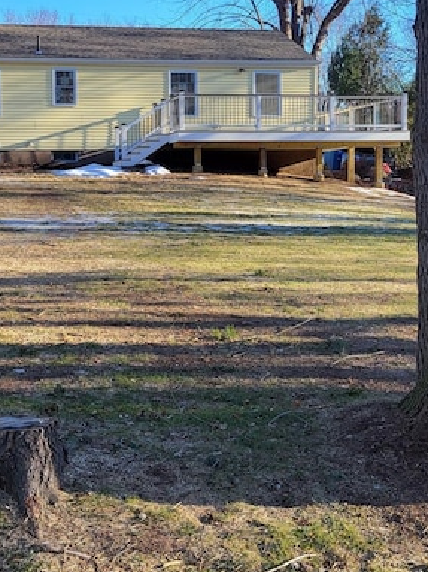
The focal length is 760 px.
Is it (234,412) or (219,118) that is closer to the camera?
(234,412)

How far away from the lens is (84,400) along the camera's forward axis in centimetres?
378

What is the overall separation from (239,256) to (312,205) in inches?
274

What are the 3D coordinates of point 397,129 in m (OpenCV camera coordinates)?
(4.80, -4.17, 20.45)

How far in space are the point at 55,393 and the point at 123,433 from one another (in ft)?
1.88

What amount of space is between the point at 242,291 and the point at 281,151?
16.1 metres

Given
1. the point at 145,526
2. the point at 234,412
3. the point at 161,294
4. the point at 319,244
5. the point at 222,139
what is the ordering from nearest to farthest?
1. the point at 145,526
2. the point at 234,412
3. the point at 161,294
4. the point at 319,244
5. the point at 222,139

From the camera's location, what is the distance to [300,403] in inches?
153

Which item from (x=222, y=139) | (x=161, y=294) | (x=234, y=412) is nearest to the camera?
(x=234, y=412)

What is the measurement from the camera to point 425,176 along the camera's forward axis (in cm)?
322

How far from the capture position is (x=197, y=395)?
397 cm

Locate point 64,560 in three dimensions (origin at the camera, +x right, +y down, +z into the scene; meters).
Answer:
(-0.47, 0.86, 2.45)

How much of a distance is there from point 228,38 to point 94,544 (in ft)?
75.4

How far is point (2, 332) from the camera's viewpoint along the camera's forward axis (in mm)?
4925

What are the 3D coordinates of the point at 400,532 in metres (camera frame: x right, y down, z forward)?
(0.62, 0.83, 2.77)

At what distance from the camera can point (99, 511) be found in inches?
109

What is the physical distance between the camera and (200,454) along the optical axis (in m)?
3.26

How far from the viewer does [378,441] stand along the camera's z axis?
336cm

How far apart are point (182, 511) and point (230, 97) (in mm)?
18541

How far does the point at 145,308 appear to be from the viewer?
5718 millimetres

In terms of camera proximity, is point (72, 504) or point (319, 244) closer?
point (72, 504)

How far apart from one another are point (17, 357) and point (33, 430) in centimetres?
172

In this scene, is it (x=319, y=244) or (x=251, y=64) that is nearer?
(x=319, y=244)
